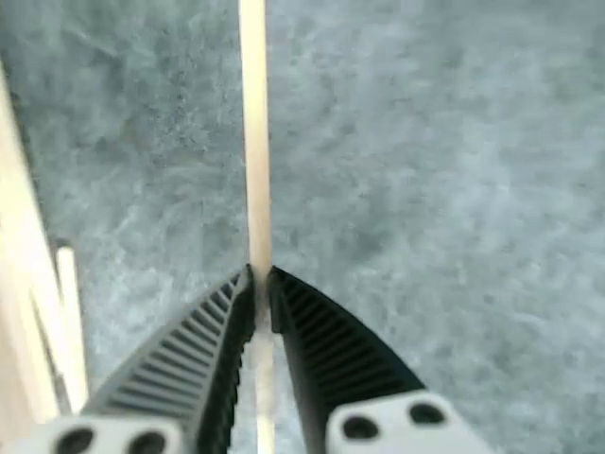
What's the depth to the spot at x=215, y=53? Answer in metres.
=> That's 0.125 m.
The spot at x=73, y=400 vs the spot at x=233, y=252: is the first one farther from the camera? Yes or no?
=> yes
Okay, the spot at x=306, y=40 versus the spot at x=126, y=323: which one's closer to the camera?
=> Looks like the spot at x=306, y=40.
